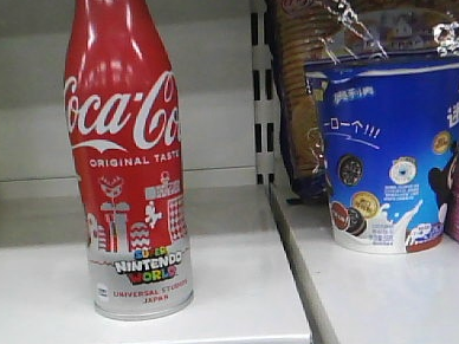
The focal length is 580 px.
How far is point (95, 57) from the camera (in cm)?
25.0
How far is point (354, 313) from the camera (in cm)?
27.3
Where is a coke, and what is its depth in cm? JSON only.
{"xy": [120, 86], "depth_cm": 25.0}
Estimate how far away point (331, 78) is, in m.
0.320
